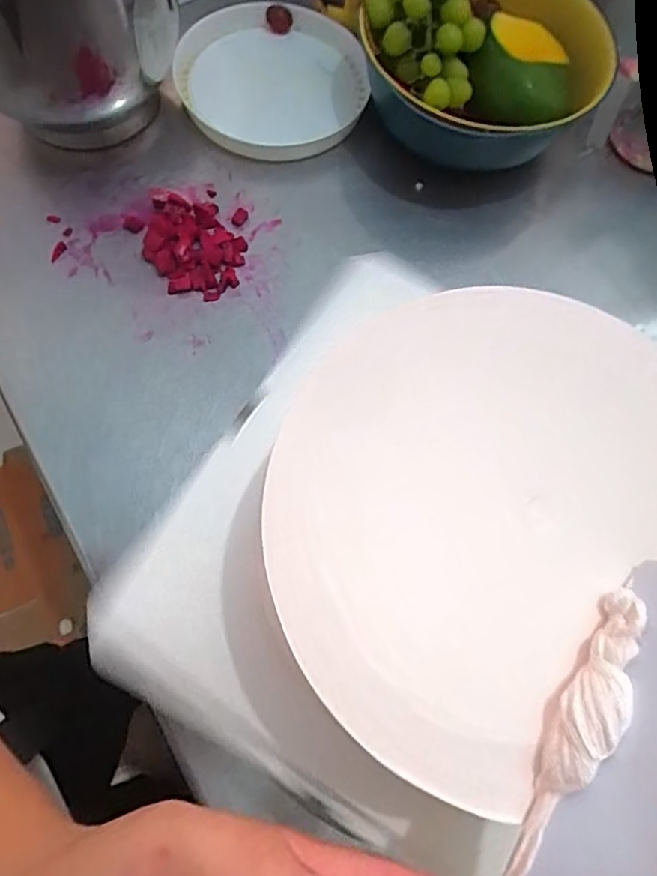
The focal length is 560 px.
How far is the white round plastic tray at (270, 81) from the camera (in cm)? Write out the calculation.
Opposite edges: (171, 79), (369, 79)
Real size ≈ 21.5 cm
Apparent size = 369 - 171 = 198 px
Depth = focal length × real size / apparent size = 560 × 21.5 / 198 = 60.8 cm
